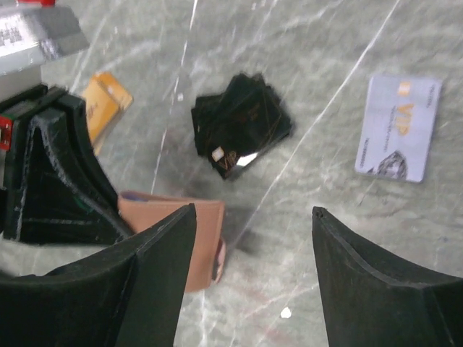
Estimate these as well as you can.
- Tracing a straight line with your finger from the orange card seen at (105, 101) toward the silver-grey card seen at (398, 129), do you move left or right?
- right
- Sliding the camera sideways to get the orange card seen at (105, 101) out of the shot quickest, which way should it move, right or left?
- right
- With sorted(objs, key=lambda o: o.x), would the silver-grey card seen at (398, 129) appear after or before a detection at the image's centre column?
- after
